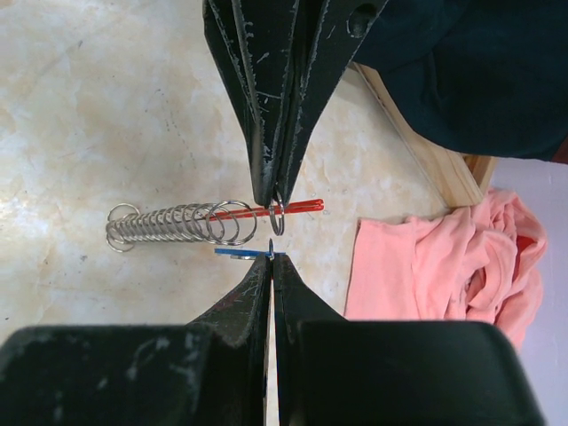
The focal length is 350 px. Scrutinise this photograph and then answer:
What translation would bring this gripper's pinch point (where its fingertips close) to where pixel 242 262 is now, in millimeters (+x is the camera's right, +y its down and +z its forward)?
(-33, 21, 160)

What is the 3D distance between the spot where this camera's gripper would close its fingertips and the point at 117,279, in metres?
0.154

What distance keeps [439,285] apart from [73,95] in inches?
17.50

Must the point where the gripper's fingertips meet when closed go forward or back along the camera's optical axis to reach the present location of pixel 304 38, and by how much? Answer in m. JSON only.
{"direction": "back", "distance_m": 0.050}

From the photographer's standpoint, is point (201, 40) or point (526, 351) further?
point (526, 351)

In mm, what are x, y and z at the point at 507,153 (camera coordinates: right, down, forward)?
(223, -62, 344)

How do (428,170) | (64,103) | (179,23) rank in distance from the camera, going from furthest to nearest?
1. (428,170)
2. (179,23)
3. (64,103)

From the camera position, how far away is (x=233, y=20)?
115mm

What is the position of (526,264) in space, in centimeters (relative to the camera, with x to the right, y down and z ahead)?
(36.1, 7.3, 51.1)

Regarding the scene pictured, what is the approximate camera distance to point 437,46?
1.243 ft

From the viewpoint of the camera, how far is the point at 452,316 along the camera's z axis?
459 millimetres

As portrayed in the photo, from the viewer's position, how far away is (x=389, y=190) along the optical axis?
0.438m

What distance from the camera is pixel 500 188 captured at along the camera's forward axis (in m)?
0.589

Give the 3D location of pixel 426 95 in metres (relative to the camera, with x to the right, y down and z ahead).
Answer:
(0.160, -0.136, 0.389)

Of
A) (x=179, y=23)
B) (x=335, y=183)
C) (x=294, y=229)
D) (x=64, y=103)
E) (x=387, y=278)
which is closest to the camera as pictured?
(x=64, y=103)

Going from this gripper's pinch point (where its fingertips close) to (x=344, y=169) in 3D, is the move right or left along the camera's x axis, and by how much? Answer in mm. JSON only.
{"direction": "right", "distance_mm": 73}

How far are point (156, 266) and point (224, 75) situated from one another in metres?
0.170

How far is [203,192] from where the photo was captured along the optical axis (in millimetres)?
291

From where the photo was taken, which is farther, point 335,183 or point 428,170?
point 428,170

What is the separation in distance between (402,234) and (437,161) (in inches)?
4.71

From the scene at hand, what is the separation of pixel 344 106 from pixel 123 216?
0.884 feet

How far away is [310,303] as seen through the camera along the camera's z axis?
9.2cm

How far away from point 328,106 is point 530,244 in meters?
0.383

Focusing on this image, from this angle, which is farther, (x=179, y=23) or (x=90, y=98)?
(x=179, y=23)

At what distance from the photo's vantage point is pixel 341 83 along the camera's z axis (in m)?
0.399

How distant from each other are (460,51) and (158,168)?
1.058 feet

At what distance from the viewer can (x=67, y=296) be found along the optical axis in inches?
9.03
